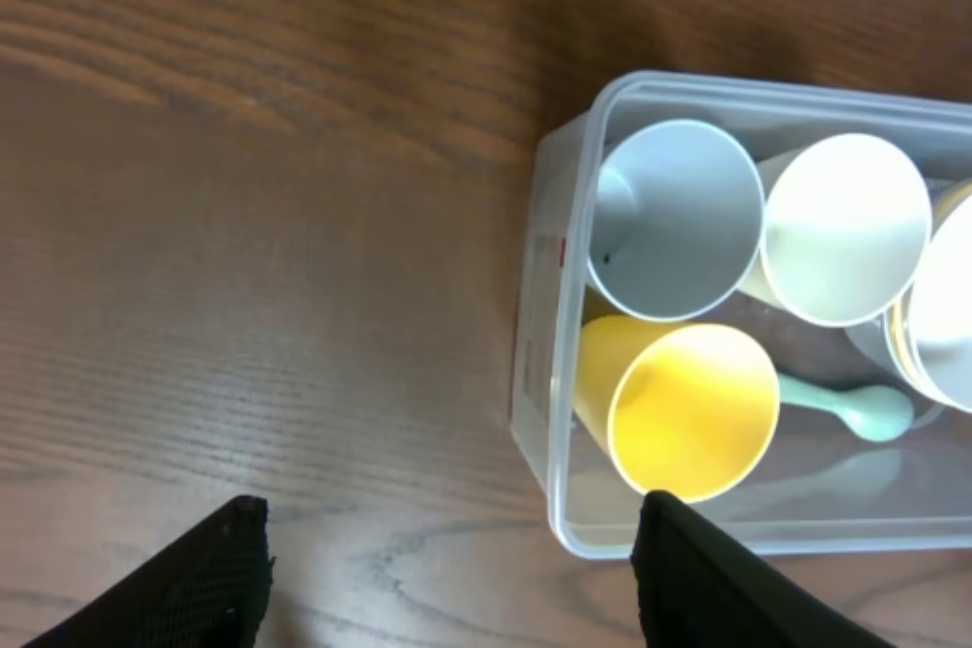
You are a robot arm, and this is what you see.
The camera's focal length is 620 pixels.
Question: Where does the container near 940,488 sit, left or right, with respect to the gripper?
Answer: Right.

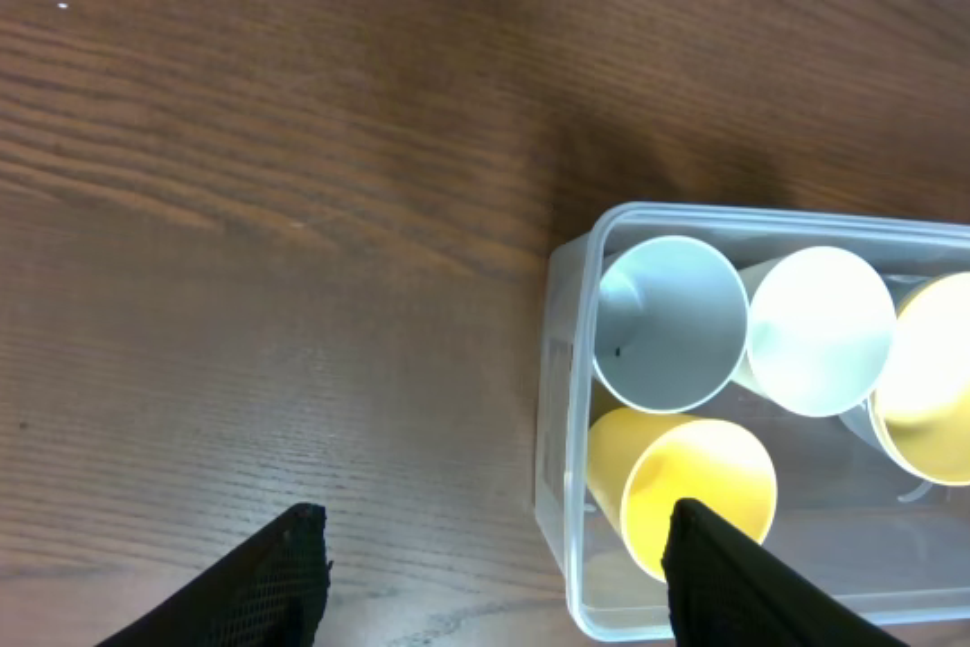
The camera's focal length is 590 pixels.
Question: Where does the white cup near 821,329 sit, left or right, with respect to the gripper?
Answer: Right.

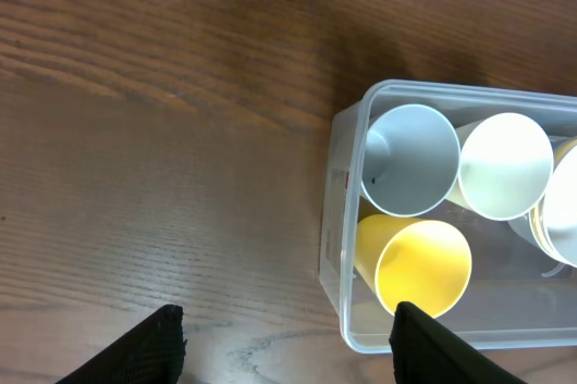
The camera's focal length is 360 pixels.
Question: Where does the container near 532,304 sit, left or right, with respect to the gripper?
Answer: Right.

